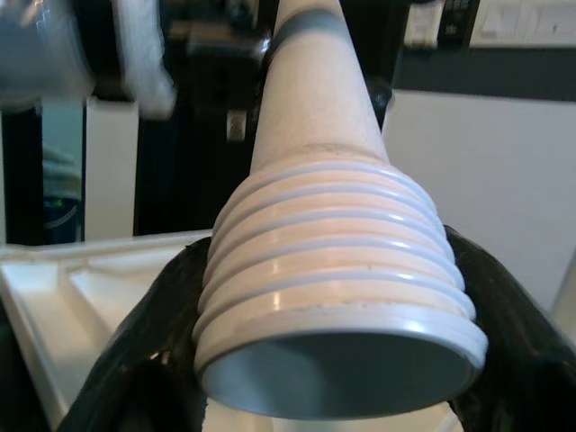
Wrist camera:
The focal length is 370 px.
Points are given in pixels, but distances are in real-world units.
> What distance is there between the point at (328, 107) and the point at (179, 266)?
Straight line: 4.6 cm.
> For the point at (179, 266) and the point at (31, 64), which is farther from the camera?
The point at (31, 64) is further.
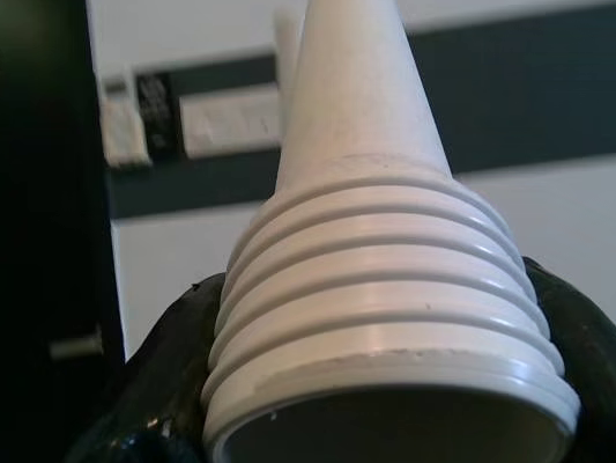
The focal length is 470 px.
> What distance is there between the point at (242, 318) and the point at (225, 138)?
Straight line: 53.1 cm.
